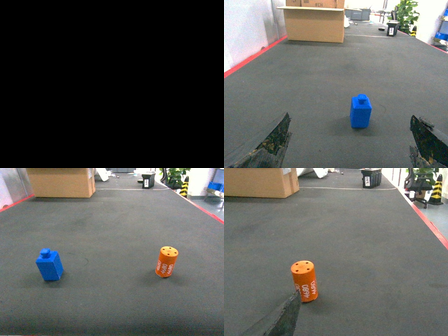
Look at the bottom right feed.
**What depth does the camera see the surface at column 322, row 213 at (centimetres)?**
93.9 centimetres

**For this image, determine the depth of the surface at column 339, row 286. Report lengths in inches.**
17.4 inches

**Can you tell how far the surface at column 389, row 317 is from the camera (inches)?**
14.0 inches

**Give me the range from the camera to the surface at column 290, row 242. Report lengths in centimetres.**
66.4 centimetres

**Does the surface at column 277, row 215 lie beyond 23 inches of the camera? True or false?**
true

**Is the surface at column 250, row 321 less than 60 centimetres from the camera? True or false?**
true

